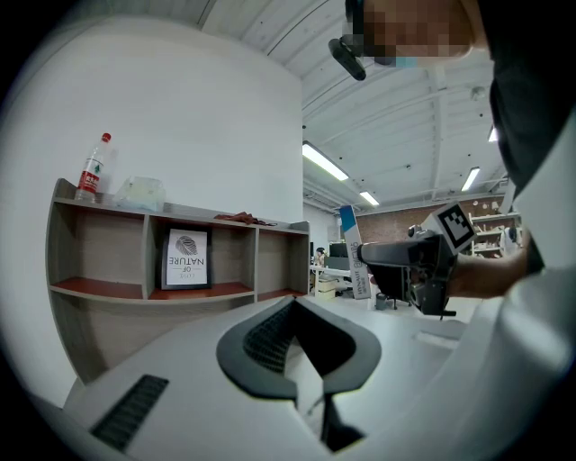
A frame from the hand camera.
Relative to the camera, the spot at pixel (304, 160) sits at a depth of 2492 mm.
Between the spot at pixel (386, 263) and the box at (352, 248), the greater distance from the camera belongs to the box at (352, 248).
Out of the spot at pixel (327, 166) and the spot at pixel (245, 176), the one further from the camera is the spot at pixel (327, 166).
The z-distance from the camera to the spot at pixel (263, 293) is 569 mm.
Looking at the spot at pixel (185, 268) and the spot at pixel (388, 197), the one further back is the spot at pixel (388, 197).
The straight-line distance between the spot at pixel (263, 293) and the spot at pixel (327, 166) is 2024 mm.
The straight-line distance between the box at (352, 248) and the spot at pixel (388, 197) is 4985 mm.
